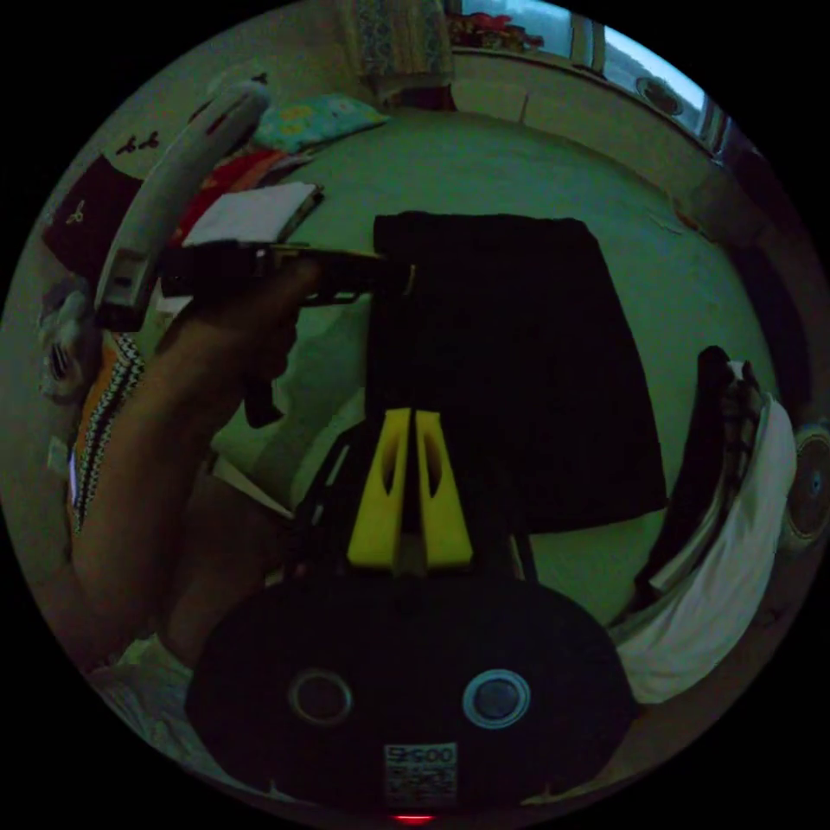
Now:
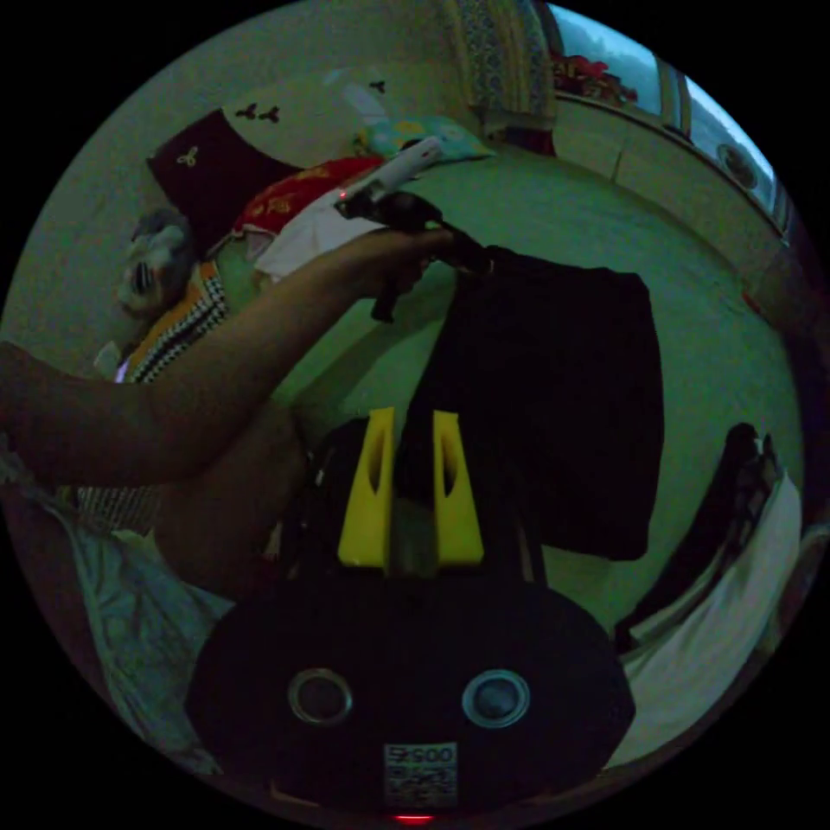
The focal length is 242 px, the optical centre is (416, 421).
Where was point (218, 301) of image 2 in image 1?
[133, 357]
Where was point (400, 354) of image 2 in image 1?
[328, 368]
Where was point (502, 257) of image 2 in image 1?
[418, 224]
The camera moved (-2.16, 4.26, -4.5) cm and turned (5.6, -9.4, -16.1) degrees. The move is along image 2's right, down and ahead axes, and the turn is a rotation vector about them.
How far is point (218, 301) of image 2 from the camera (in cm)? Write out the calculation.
Same point in image 1: (133, 357)
Lens distortion: too large to triangulate
Depth by eye ≈ 63.4 cm
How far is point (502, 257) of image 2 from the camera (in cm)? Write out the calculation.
Same point in image 1: (418, 224)
Lens distortion: too large to triangulate
Depth by eye ≈ 40.1 cm
